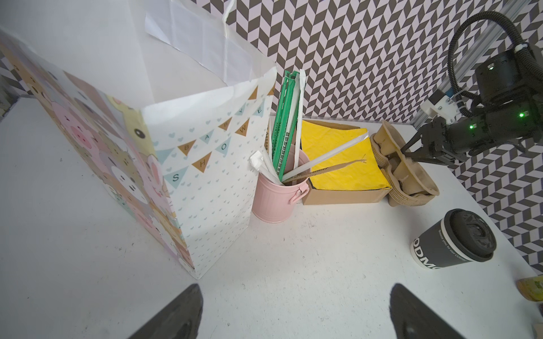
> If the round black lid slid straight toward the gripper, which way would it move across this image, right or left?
Left.
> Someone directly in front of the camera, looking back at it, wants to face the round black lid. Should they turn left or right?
Left.
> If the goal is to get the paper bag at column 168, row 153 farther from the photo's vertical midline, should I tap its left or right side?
Right.
